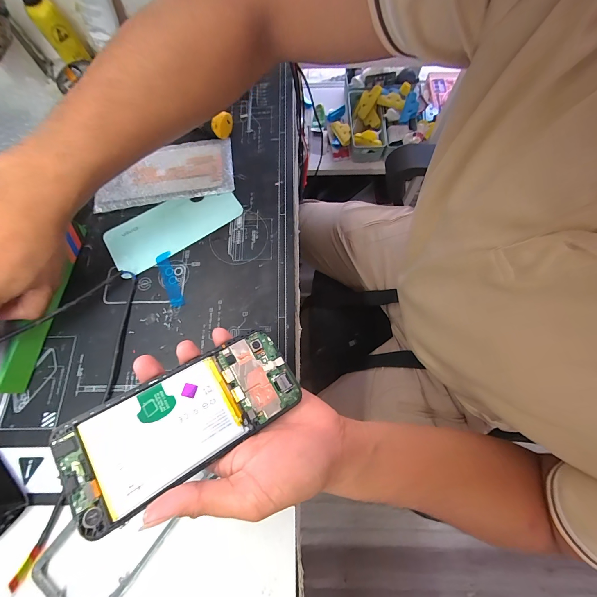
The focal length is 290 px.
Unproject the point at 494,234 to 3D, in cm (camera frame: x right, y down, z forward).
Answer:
(14.8, -4.8, 21.8)

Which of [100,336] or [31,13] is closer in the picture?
[100,336]

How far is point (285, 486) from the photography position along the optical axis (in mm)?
186

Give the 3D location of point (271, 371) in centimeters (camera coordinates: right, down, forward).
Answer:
(-2.2, 6.0, 23.8)

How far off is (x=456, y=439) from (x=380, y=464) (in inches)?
3.98

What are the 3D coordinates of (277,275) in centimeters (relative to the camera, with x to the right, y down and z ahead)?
(-2.4, -2.6, 33.1)

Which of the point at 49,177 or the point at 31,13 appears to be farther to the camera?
the point at 31,13

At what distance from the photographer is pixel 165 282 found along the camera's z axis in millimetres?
332

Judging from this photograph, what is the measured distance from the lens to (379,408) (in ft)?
1.556

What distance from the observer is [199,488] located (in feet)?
0.609

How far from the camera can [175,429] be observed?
0.203 meters

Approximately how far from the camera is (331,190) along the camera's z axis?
3.610 ft

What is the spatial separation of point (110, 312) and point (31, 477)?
0.541 ft

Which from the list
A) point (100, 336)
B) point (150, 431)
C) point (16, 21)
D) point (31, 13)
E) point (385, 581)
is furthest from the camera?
point (385, 581)

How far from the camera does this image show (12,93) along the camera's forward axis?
0.366 meters

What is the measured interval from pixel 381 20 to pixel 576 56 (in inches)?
4.78

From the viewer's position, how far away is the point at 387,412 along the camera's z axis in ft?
1.540

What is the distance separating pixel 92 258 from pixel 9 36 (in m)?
0.319

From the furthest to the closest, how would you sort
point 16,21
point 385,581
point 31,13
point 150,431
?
point 385,581
point 16,21
point 31,13
point 150,431

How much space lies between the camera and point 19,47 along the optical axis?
0.388 meters

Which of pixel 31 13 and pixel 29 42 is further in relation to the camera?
pixel 29 42

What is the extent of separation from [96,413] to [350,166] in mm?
964

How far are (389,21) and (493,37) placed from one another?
0.068 metres
